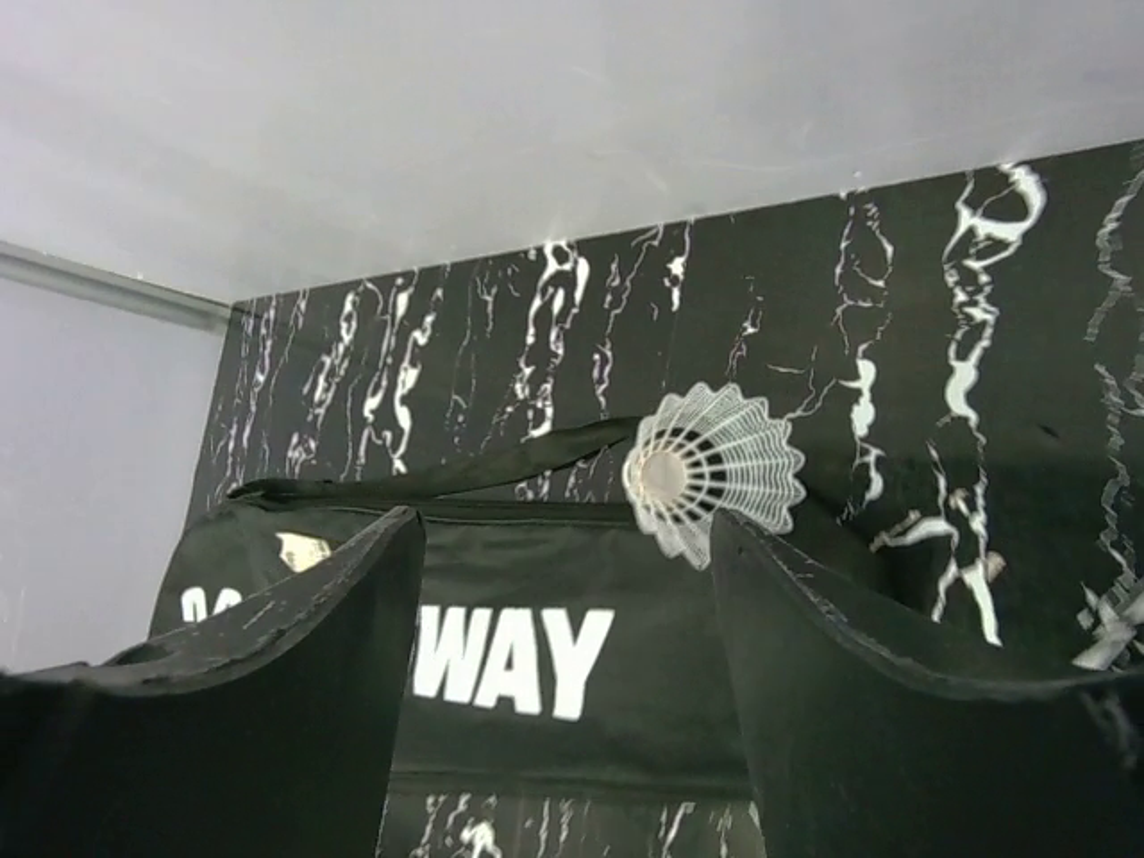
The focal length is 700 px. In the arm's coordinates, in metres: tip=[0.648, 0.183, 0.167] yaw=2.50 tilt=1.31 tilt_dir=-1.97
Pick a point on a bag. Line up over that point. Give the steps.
Bag: pixel (537, 671)
Where the gripper would land: (844, 587)
Offset right in the picture ≈ -0.153 m
Offset up in the picture ≈ -0.024 m
Picture right, in the arm's axes = (cos(yaw), sin(yaw)) = (cos(2.50), sin(2.50)) = (-0.801, 0.598)
Picture up, in the arm's axes = (-sin(yaw), cos(yaw)) = (-0.598, -0.801)
Move = offset right × picture right + offset up × picture up = -0.153 × (-0.801, 0.598) + (-0.024) × (-0.598, -0.801) = (0.137, -0.072) m
New position = tip + move = (0.648, 0.183) + (0.137, -0.072) = (0.785, 0.111) m
Distance to move = √(0.137² + (-0.072)²) = 0.155 m
Already lined up (within 0.02 m)? 0.155 ≥ 0.02, so no
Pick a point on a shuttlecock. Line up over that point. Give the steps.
Shuttlecock: pixel (715, 469)
Where the gripper would land: (844, 587)
Offset right in the picture ≈ -0.028 m
Offset up in the picture ≈ 0.043 m
Picture right, in the arm's axes = (cos(yaw), sin(yaw)) = (cos(2.50), sin(2.50)) = (-0.801, 0.598)
Picture up, in the arm's axes = (-sin(yaw), cos(yaw)) = (-0.598, -0.801)
Move = offset right × picture right + offset up × picture up = -0.028 × (-0.801, 0.598) + 0.043 × (-0.598, -0.801) = (-0.003, -0.051) m
New position = tip + move = (0.648, 0.183) + (-0.003, -0.051) = (0.645, 0.132) m
Distance to move = √((-0.003)² + (-0.051)²) = 0.051 m
Already lined up (within 0.02 m)? 0.051 ≥ 0.02, so no
